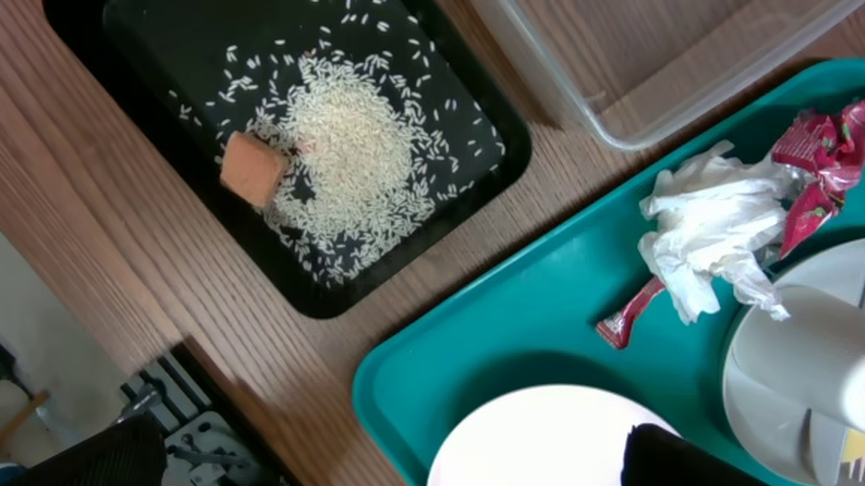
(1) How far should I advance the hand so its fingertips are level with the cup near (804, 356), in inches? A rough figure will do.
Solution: 7 inches
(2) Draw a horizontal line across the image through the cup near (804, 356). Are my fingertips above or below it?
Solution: below
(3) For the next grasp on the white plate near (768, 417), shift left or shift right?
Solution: right
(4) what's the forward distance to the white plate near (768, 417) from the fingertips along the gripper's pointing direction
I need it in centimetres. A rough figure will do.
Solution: 20 centimetres
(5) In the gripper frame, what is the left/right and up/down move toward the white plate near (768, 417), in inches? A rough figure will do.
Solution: 11 inches to the right, then 7 inches down
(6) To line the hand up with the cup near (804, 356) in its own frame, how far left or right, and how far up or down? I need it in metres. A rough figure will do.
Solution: 0.25 metres to the right, then 0.10 metres down
